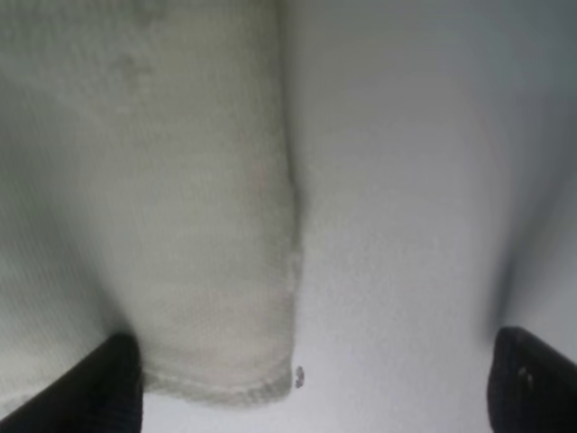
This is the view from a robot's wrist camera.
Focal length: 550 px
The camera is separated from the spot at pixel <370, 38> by 3.6 in.
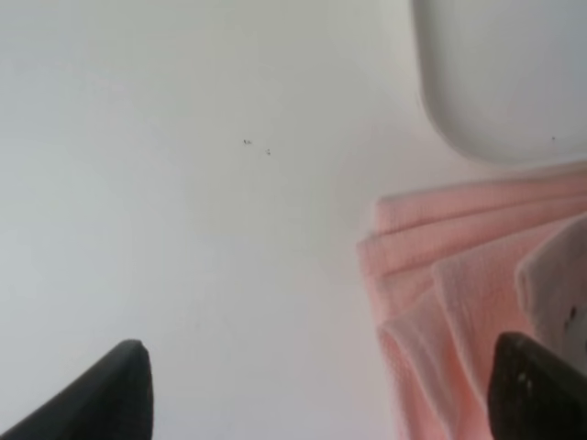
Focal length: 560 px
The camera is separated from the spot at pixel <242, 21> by 8.0 in.
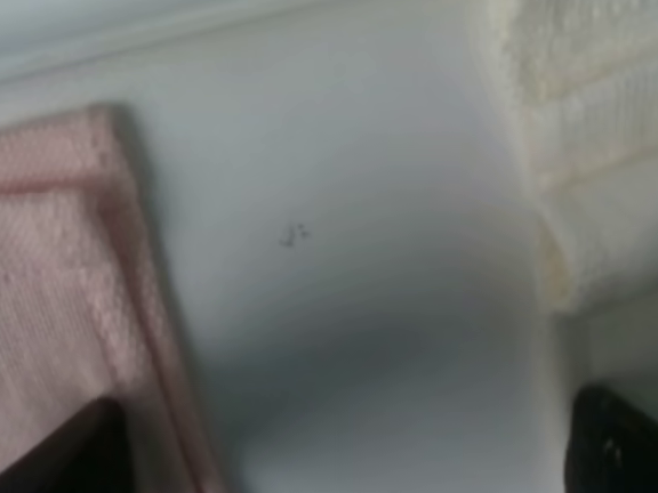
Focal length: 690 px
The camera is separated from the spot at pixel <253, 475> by 5.0 in.
